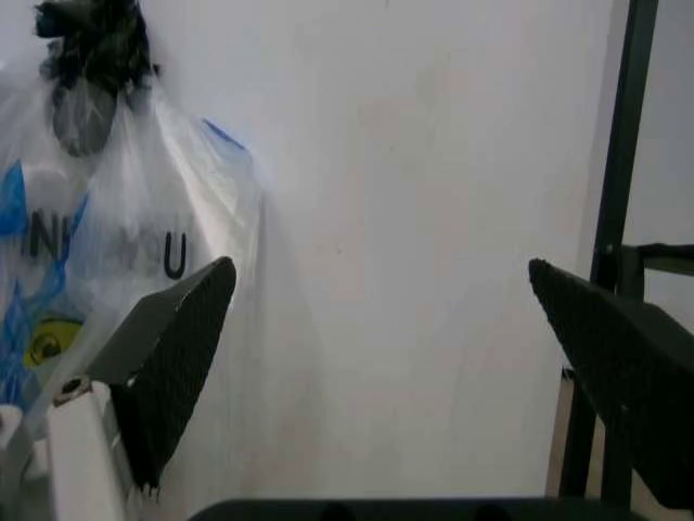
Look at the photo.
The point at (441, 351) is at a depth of 37.8cm.
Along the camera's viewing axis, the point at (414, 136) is 36.7cm out.
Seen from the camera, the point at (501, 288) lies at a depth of 38.0cm.
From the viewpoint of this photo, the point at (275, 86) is 35.4cm away.
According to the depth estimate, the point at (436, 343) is 37.7cm from the camera.
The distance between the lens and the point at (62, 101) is 30.5cm.
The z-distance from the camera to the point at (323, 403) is 36.9cm.
